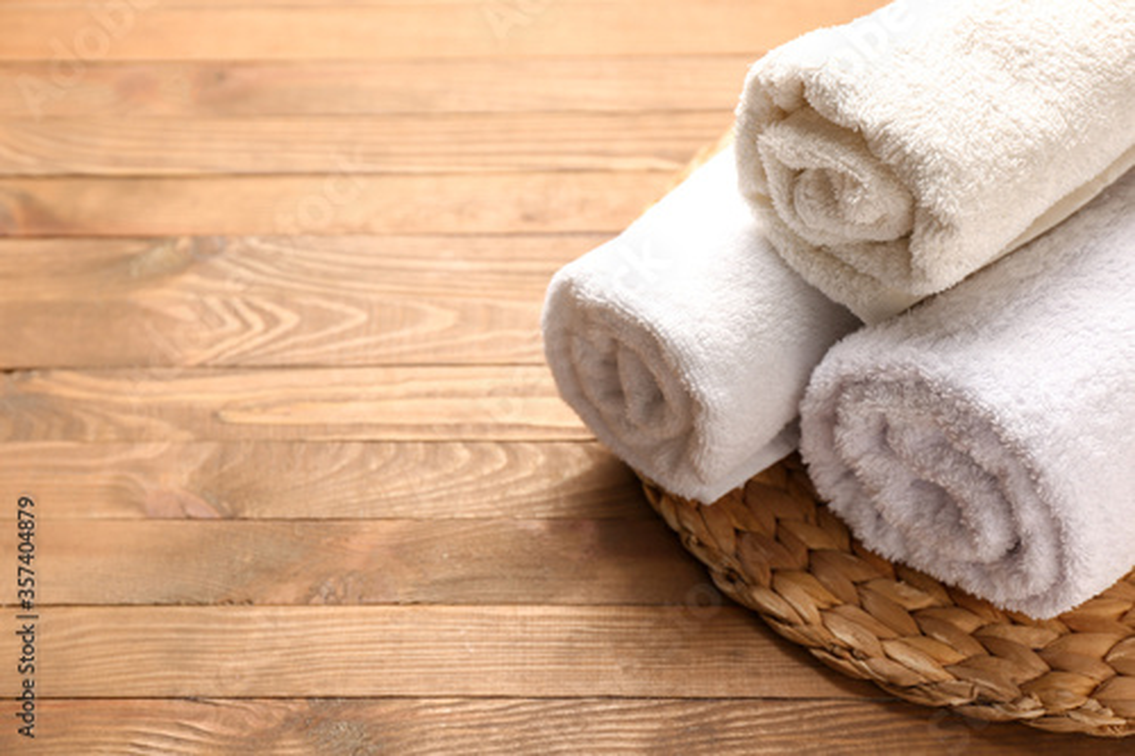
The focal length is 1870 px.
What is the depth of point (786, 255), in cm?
87.8
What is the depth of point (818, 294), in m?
0.89
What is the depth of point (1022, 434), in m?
0.80
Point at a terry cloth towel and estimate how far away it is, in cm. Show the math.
Location: (688, 341)
Edges: (684, 182), (702, 500)
Size in pixels = sqrt((702 - 684)^2 + (500 - 182)^2) = 319 px
Physical size ≈ 15.0 cm
Depth = focal length * physical size / size in pixels = 1870 * 15.0 / 319 = 87.9 cm
